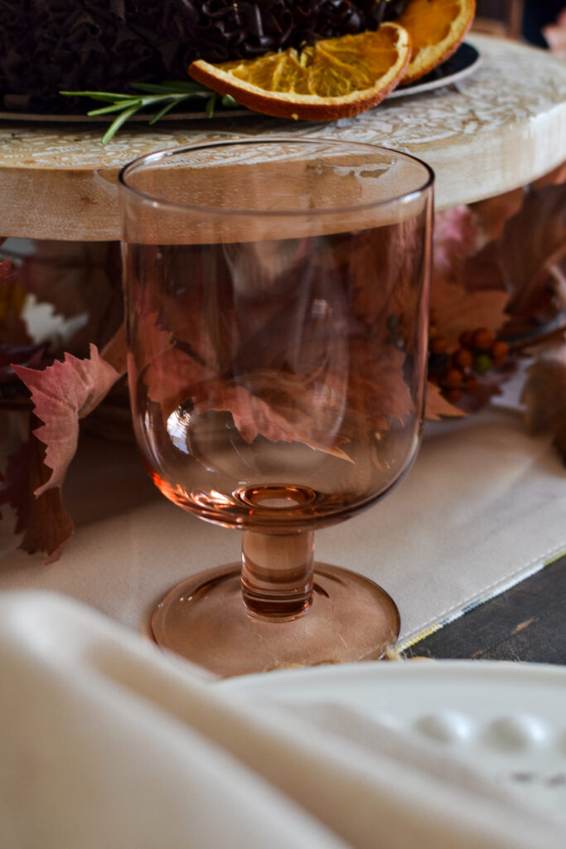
Estimate how far the amber stemmed wine glass at (277, 379) lies from the glass rim at (271, 141) in the physical scene. A rough figure will do. Tell me briefly.
Answer: About 0.07m apart.
What's the actual width across the amber stemmed wine glass at (277, 379)? A rough figure will do. Answer in a sentence.
Answer: I'd say 0.08m.
Need the glass foot at (275, 642)'s length. A rough figure will do. Answer in a sentence.
Answer: It's 0.07m long.
